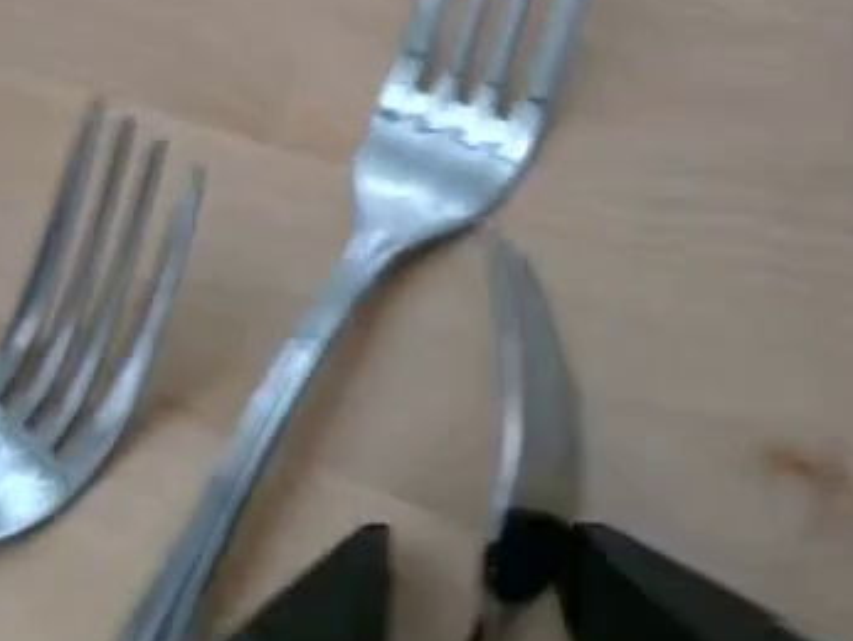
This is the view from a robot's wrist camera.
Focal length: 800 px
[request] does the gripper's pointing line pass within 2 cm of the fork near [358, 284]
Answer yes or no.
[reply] no
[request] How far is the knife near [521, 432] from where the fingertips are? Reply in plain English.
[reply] The distance from the fingertips to the knife near [521, 432] is 2.1 cm.
